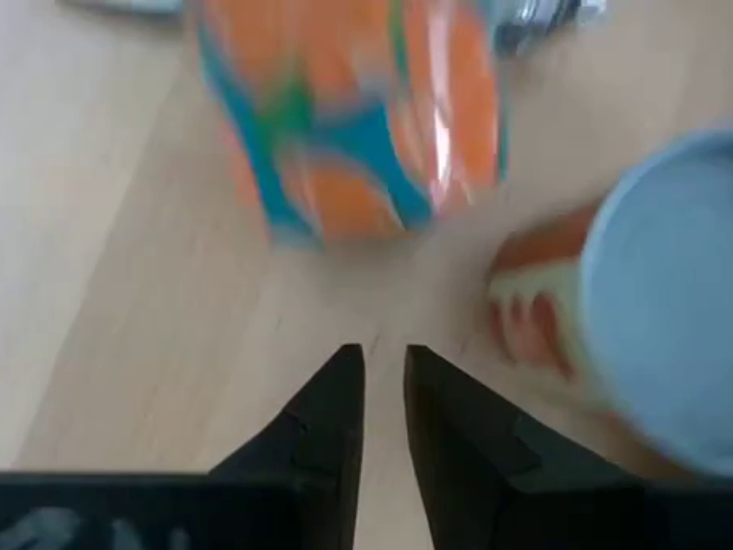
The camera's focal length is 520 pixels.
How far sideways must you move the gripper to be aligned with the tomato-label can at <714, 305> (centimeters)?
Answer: right 6.7
